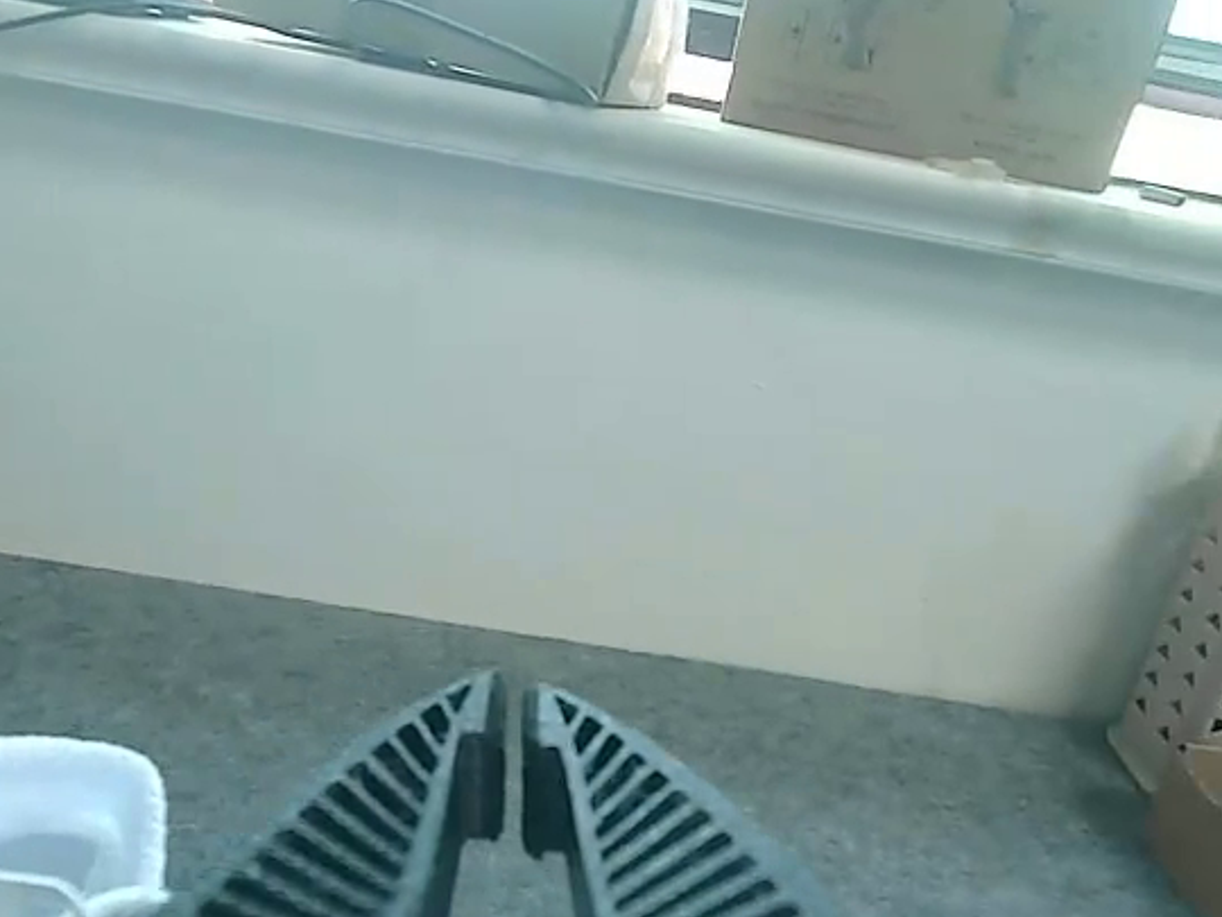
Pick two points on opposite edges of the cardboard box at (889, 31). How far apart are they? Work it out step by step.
Real span ≈ 17.1 cm
Opposite edges: (747, 5), (1145, 79)
Span in the image = √((1145 − 747)² + (79 − 5)²) = 405 px
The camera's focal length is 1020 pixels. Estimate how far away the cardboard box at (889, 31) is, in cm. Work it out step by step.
Depth = focal length × real span ÷ span in the image = 1020 × 17.1 ÷ 405 = 43.1 cm
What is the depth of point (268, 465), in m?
0.511
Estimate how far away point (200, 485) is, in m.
0.516
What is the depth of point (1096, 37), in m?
0.418
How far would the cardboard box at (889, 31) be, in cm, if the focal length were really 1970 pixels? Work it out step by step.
Depth = focal length × real span ÷ span in the image = 1970 × 17.1 ÷ 405 = 83.2 cm
